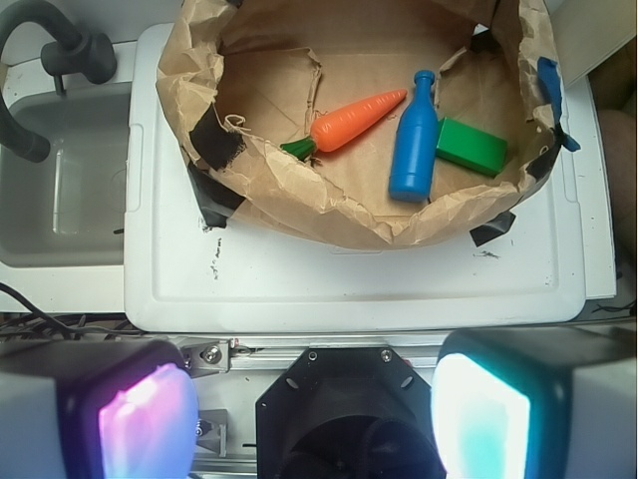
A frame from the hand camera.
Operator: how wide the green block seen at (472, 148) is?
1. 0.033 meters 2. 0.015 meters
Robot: 1. 0.033 meters
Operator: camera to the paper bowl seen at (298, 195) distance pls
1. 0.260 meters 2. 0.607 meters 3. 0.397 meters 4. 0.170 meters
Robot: 4. 0.170 meters
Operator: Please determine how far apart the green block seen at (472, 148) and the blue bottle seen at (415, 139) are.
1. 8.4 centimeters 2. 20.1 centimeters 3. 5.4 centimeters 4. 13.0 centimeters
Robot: 3. 5.4 centimeters
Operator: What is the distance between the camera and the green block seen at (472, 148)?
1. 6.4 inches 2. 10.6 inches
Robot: 2. 10.6 inches
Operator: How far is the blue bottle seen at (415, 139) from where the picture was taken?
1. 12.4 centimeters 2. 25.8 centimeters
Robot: 2. 25.8 centimeters
